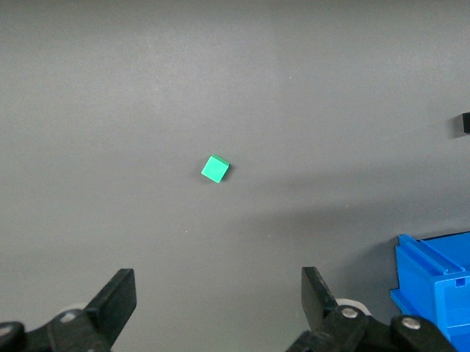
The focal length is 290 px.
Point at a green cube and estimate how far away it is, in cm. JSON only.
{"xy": [216, 168], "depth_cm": 51.0}
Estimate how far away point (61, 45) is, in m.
0.494
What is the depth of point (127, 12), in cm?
48.2
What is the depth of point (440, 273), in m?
0.432
